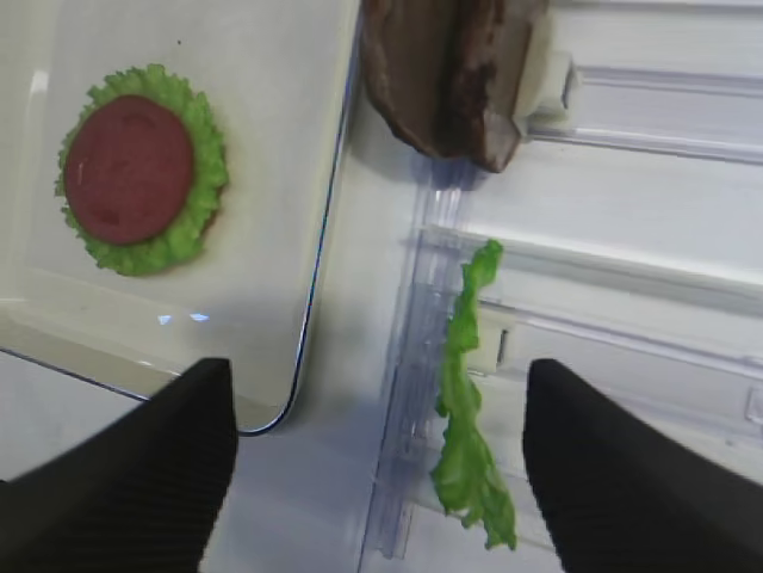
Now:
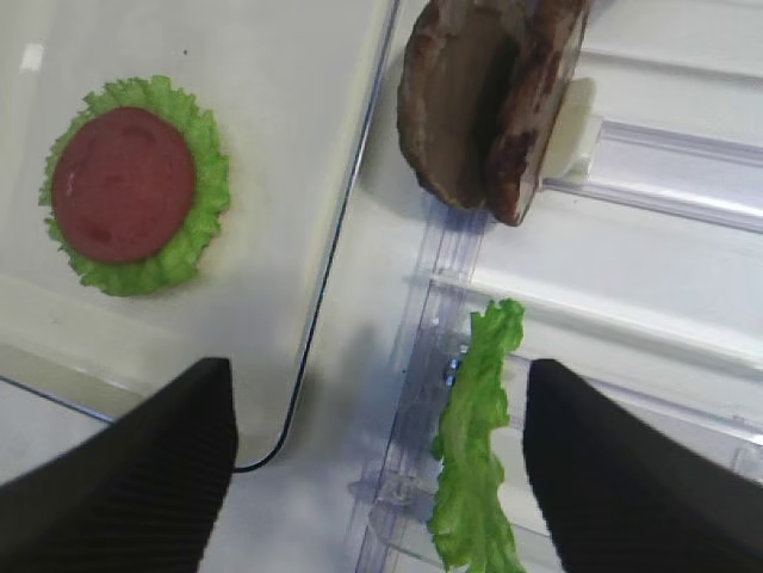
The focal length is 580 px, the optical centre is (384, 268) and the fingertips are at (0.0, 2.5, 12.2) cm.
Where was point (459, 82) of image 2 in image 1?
[420, 28]
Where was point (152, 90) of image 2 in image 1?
[148, 78]
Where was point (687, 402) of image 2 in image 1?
[695, 345]
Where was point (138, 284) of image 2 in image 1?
[149, 263]
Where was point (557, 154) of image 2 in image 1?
[527, 94]
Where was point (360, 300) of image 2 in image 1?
[360, 268]
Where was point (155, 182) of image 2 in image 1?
[156, 164]
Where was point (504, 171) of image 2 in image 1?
[466, 106]
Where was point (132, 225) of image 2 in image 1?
[139, 206]
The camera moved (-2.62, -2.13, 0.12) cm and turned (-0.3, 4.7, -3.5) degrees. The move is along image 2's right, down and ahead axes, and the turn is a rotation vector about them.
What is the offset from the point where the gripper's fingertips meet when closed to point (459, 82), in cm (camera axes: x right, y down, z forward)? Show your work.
Match in image 1: (420, 28)
Lens distortion: small
Corrected for the turn = (420, 28) rotated by (0.3, -4.7, 3.5) degrees = (387, 26)
Shift in x = 387 - 459 = -72 px
Pixels from centre = 387 - 384 = 3 px
Depth = (focal length * move right - pixels from centre * move ahead) / shift = (580 * (-2.62) - 3 * 0.12) / (-72) = (-1519.6 - 0.36) / (-72) = -1519.96 / (-72) = 21.1 cm
Right of the camera = (x - centre x) * depth / focal length = (459 - 384) * 21.1 / 580 = 2.7 cm
Down from the camera = (y - centre y) * depth / focal length = (82 - 268) * 21.1 / 580 = -6.8 cm
Offset = (right, down, depth) - fingertips = (2.7, -6.8, 21.1) - (0.0, 2.5, 12.2) = (2.7, -9.3, 8.9) cm
Between the fingers? no
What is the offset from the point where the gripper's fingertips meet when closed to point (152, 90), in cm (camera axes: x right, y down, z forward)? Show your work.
Match in image 1: (148, 78)
Lens distortion: small
Corrected for the turn = (148, 78) rotated by (0.3, -4.7, 3.5) degrees = (103, 51)
Shift in x = 103 - 152 = -49 px
Pixels from centre = 103 - 384 = -281 px
Depth = (focal length * move right - pixels from centre * move ahead) / shift = (580 * (-2.62) - (-281) * 0.12) / (-49) = (-1519.6 - (-33.72)) / (-49) = -1485.88 / (-49) = 30.3 cm
Right of the camera = (x - centre x) * depth / focal length = (152 - 384) * 30.3 / 580 = -12.1 cm
Down from the camera = (y - centre y) * depth / focal length = (90 - 268) * 30.3 / 580 = -9.3 cm
Offset = (right, down, depth) - fingertips = (-12.1, -9.3, 30.3) - (0.0, 2.5, 12.2) = (-12.1, -11.8, 18.1) cm
Between the fingers? no
